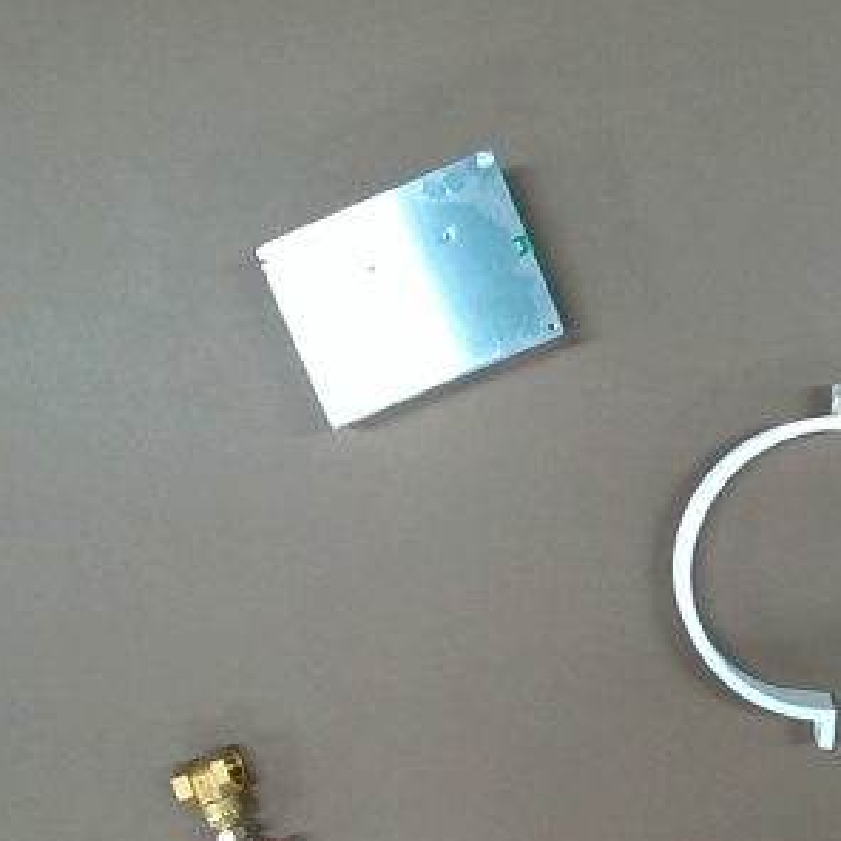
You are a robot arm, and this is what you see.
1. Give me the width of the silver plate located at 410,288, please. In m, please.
I'd put it at 0.130 m.
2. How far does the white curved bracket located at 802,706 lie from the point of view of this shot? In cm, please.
The camera is 60.6 cm from the white curved bracket located at 802,706.
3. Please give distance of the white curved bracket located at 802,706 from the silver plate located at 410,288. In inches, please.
I get 12.0 in.
